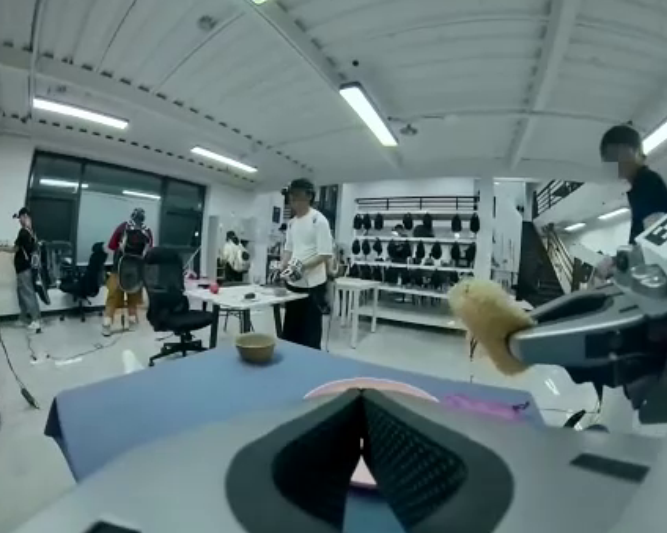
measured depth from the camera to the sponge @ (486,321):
0.5 feet
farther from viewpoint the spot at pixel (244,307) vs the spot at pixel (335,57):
The spot at pixel (335,57)
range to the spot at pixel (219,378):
1.6 feet
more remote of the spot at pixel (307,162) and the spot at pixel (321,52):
The spot at pixel (307,162)
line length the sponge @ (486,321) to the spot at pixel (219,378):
1.7 feet
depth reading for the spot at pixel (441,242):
10.3 feet
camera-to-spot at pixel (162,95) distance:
7.0 feet
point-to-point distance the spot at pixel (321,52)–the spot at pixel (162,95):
6.4 feet
